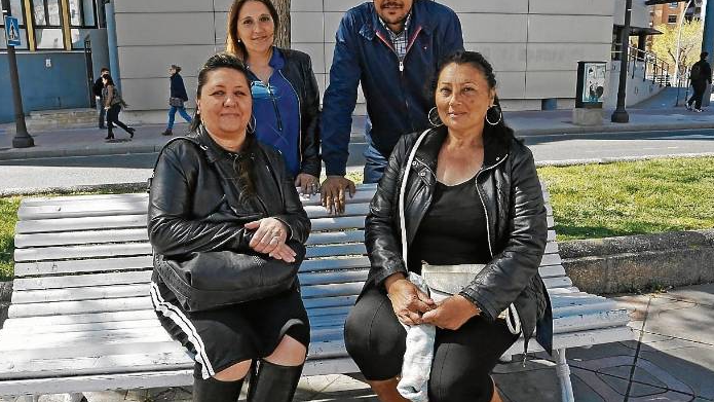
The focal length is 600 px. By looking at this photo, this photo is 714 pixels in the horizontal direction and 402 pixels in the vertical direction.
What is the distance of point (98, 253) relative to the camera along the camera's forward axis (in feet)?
10.5

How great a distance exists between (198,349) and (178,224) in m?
0.53

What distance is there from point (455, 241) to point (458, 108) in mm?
596

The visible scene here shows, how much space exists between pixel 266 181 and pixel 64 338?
1205 millimetres

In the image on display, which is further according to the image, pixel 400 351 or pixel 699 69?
pixel 699 69

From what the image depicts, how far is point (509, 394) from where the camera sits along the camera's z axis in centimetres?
330

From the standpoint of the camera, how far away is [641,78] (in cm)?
2730

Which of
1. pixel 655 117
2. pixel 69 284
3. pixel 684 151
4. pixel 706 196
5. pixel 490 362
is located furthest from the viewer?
pixel 655 117

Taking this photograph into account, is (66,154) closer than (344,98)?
No

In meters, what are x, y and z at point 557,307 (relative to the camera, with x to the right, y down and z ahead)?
(1.03, 0.55, 3.10)

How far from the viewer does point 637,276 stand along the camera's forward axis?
15.1 feet

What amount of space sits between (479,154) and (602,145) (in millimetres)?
11809

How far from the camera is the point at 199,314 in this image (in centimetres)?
251

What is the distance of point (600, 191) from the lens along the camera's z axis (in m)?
6.90

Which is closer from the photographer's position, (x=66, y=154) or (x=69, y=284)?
(x=69, y=284)

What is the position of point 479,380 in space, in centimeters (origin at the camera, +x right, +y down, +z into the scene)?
(49, 72, 240)

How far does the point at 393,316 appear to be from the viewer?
103 inches

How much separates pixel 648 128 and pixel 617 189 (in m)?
11.7

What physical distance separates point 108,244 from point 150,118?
1660cm

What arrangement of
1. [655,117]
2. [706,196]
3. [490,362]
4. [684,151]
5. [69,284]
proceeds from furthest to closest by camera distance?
[655,117]
[684,151]
[706,196]
[69,284]
[490,362]

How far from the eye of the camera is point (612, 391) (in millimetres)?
3316

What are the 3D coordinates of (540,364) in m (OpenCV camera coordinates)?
(1.10, 0.98, 3.62)

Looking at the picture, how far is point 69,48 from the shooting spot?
74.9 ft
